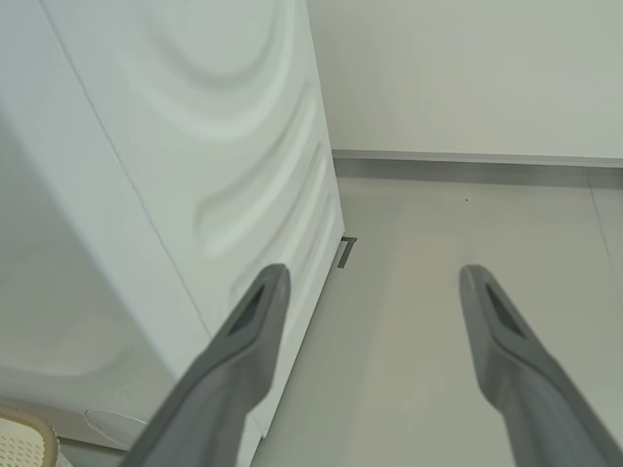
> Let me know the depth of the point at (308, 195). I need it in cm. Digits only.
65.8
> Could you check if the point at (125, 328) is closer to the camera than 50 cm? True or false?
True
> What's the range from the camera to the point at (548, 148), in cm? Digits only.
80.8
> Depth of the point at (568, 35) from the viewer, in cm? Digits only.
69.3
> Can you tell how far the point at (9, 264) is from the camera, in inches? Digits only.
12.5
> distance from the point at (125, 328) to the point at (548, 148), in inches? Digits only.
31.1
